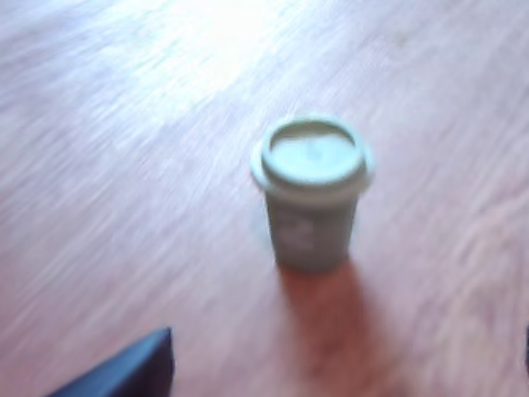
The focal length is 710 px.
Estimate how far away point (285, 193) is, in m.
0.201
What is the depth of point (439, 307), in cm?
21.8
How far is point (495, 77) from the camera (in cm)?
32.5
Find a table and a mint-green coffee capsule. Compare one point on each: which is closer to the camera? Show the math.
Table: at (47, 44), depth ≈ 33.8 cm
Mint-green coffee capsule: at (313, 193), depth ≈ 20.0 cm
Compare the depths: 20.0 < 33.8
Closer to the camera: mint-green coffee capsule
